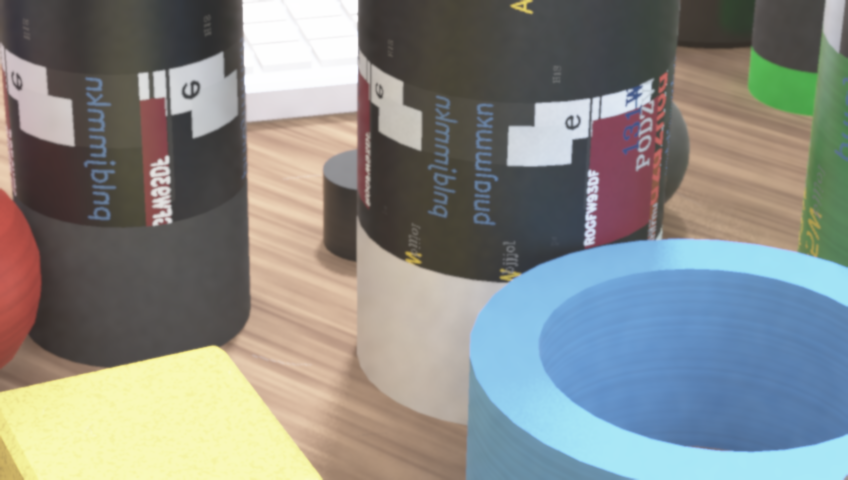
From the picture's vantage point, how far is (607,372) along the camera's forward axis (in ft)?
1.544

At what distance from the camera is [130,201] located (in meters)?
0.492

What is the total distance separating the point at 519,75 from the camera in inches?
17.69

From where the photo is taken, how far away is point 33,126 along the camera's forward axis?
49.0 cm

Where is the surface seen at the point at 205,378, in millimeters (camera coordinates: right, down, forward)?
(-49, 31, 457)

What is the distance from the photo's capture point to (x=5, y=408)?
0.445 m

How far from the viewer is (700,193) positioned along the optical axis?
60.9cm

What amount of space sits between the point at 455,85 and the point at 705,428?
4.08 inches

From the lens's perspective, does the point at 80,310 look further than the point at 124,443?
Yes

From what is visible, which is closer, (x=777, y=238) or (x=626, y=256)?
(x=626, y=256)

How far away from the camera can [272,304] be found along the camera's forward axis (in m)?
0.544

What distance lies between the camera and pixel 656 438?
48.5 cm

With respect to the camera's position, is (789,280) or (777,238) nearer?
(789,280)

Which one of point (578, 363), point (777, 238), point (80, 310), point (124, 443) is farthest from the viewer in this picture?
point (777, 238)

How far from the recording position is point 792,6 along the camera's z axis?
0.649 metres

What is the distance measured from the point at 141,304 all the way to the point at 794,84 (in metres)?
0.253

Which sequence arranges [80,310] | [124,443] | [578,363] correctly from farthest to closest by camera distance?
1. [80,310]
2. [578,363]
3. [124,443]

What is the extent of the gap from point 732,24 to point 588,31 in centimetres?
26.8

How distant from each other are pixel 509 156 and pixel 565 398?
2.70 inches

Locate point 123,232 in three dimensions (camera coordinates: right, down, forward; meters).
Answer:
(-0.073, -0.002, 0.496)

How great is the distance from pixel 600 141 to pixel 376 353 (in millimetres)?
84

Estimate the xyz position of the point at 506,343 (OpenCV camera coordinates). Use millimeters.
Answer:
(18, 22, 433)

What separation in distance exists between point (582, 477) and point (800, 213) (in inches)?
8.88
